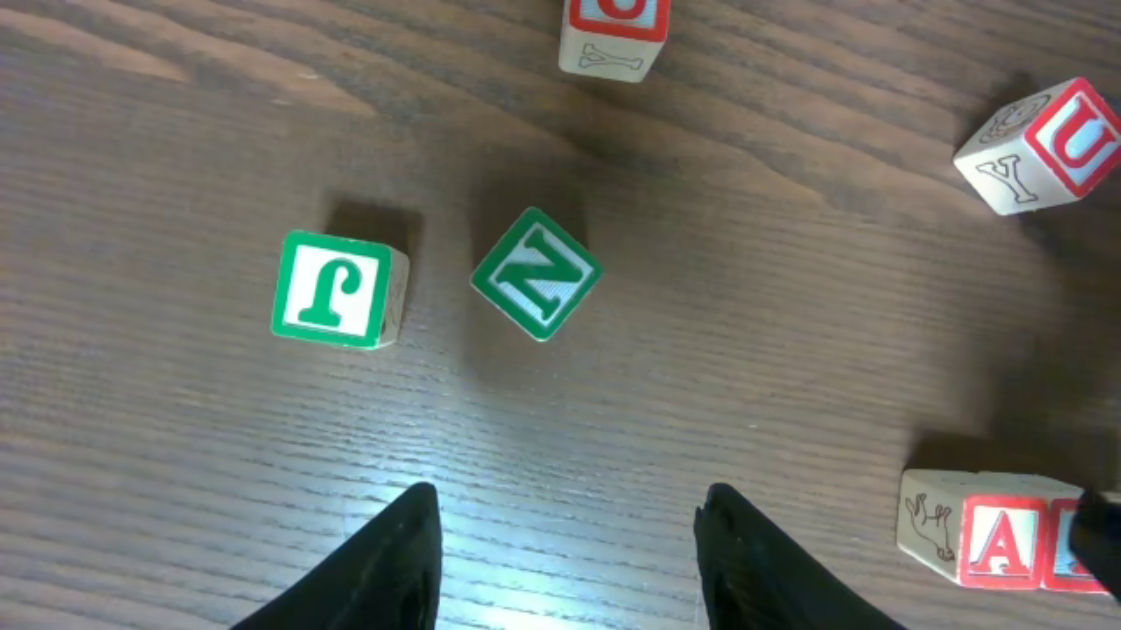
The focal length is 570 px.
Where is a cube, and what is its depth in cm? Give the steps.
Location: (538, 272)
Edge pixels: (499, 242), (575, 307)
Size in the image = sqrt((575 - 499)**2 + (307 - 242)**2) = 100 px
True size ~ 2.9 cm
Depth = focal length * true size / size in the image = 570 * 2.9 / 100 = 16.5 cm
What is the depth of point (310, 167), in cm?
18.7
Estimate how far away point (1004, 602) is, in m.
0.215
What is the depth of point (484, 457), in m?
0.194
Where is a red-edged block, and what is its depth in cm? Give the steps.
Location: (1006, 518)
Edge pixels: (999, 589), (1006, 495)
Size in the image = sqrt((1006 - 999)**2 + (589 - 495)**2) = 94 px
True size ~ 3.0 cm
Depth = focal length * true size / size in the image = 570 * 3.0 / 94 = 18.2 cm
